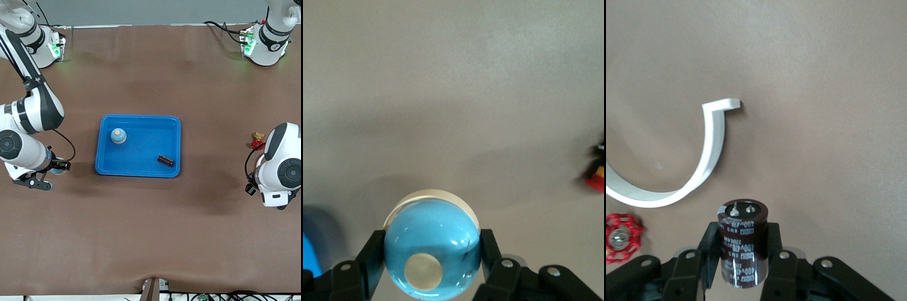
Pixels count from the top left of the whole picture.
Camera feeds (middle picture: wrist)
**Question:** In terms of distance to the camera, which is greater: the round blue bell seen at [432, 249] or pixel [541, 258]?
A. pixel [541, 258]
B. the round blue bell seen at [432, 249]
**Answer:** A

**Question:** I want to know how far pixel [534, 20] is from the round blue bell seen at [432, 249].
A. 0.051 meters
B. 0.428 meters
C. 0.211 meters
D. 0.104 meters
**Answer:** C

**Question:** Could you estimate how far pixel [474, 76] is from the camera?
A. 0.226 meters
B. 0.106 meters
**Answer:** A

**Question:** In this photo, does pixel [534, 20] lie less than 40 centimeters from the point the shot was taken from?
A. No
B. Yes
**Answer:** B

